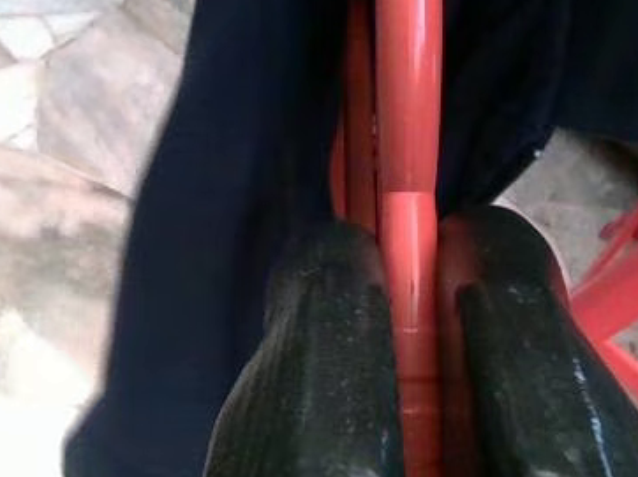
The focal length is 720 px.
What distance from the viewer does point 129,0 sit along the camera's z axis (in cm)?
117.8

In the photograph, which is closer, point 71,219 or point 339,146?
point 339,146

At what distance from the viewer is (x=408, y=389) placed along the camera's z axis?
0.264 ft

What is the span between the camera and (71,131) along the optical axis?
1.019 meters

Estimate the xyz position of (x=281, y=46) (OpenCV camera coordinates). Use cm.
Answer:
(-0.6, -3.2, 11.8)

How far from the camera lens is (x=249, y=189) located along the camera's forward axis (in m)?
0.141

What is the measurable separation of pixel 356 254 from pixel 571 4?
6.7 cm

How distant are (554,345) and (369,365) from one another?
17 millimetres

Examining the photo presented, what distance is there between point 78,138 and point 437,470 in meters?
1.016

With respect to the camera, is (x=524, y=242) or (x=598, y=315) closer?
(x=524, y=242)

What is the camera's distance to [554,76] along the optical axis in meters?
0.121

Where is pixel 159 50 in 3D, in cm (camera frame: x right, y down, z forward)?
(-25.4, -30.2, 113.7)

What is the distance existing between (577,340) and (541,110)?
2.70 inches

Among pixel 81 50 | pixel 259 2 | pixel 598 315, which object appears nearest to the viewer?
pixel 259 2

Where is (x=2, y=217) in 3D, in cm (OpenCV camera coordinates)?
(-40.5, -2.8, 93.0)

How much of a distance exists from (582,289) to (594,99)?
86.0 centimetres

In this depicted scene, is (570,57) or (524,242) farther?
(570,57)

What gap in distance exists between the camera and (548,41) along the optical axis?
119 mm

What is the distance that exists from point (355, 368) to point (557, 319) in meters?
0.020

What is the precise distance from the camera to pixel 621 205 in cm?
120.3

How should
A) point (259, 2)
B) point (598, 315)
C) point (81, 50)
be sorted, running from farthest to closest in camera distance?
point (81, 50)
point (598, 315)
point (259, 2)

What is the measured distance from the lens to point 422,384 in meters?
0.081

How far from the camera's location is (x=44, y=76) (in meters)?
1.059
